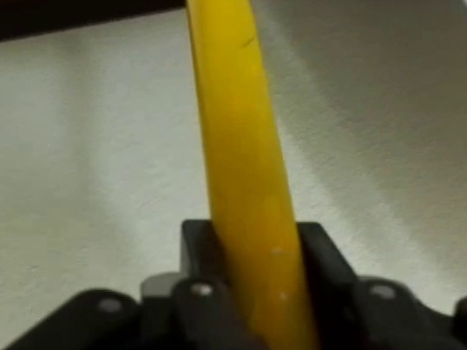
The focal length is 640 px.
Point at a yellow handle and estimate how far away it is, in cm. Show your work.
Pixel: (246, 173)
Edges: (203, 146), (276, 132)
Span in the image = sqrt((276 - 203)^2 + (146 - 132)^2) = 74 px
Physical span ≈ 1.9 cm
Depth = focal length * physical span / span in the image = 640 * 1.9 / 74 = 16.4 cm
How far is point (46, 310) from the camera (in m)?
0.618
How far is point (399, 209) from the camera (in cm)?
64.1
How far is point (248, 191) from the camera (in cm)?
15.6
